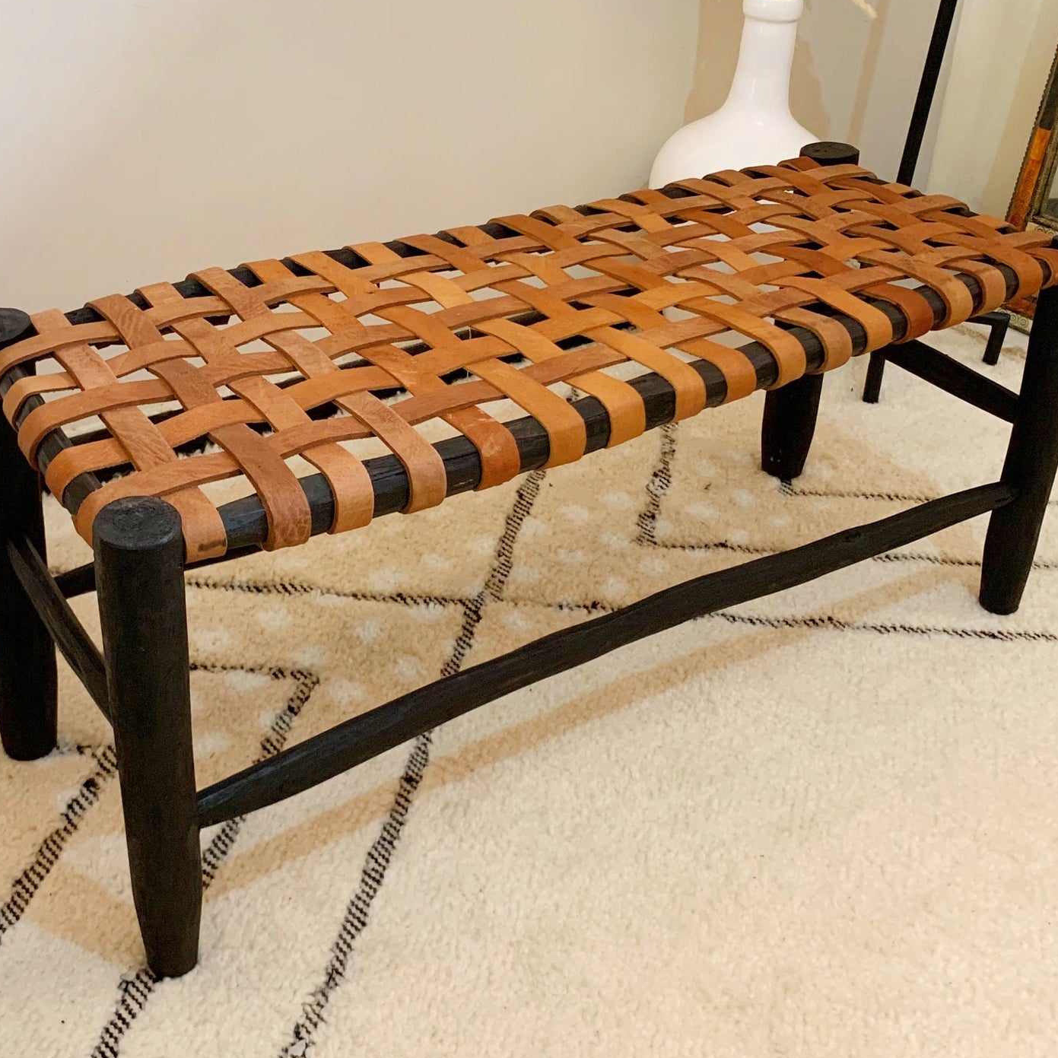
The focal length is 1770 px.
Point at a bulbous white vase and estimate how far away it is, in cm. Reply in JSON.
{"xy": [747, 103], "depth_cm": 238.6}
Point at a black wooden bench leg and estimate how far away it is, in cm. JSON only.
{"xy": [153, 717], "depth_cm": 135.7}
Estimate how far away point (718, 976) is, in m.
1.509
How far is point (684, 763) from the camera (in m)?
1.736
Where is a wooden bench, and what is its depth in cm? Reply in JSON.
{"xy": [457, 421], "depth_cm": 144.6}
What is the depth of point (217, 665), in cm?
185.0
